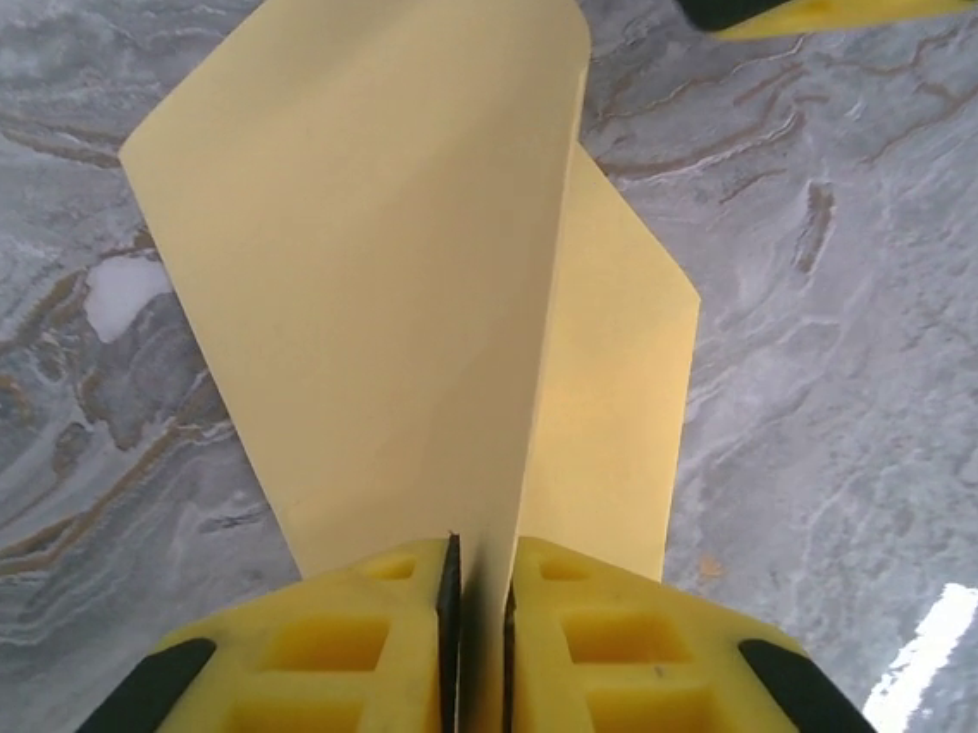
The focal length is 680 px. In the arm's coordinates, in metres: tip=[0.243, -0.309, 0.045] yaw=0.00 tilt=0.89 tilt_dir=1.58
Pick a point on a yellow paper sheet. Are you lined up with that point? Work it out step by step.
Yellow paper sheet: at (408, 252)
Spot straight below the gripper: (476, 575)
Offset right in the image: about -0.014 m
Offset up in the image: about 0.067 m
Image right, in the arm's axes = (cos(yaw), sin(yaw)) = (cos(0.00), sin(0.00)) = (1.000, 0.000)
Image up, in the arm's axes = (-sin(yaw), cos(yaw)) = (0.000, 1.000)
Move = offset right * image right + offset up * image up = -0.014 * (1.000, 0.000) + 0.067 * (0.000, 1.000) = (-0.014, 0.067) m
Goal = tip + move = (0.243, -0.309) + (-0.014, 0.067) = (0.229, -0.242) m
Distance to move = sqrt((-0.014)^2 + 0.067^2) = 0.068 m
Lined up (within 0.02 m)? 0.068 >= 0.02, so no
